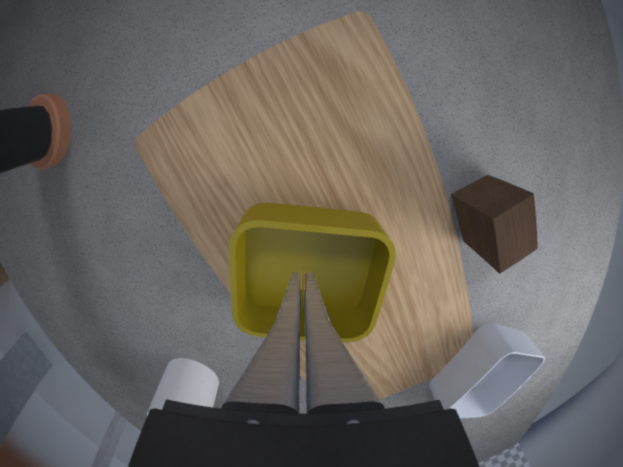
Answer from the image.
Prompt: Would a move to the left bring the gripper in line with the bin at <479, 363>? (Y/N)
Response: N

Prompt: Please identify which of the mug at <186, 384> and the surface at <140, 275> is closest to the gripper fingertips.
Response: The surface at <140, 275>

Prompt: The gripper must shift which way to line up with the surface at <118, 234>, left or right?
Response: Left

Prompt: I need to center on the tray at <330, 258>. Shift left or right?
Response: Right

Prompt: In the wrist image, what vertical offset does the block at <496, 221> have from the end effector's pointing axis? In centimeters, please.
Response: Up 3.7 centimeters

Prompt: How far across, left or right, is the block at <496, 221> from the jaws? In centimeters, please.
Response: Right 15.7 centimeters

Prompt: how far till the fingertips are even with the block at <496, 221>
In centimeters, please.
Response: ~1.5 centimeters

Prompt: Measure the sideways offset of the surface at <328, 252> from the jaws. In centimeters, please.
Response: Right 2.5 centimeters

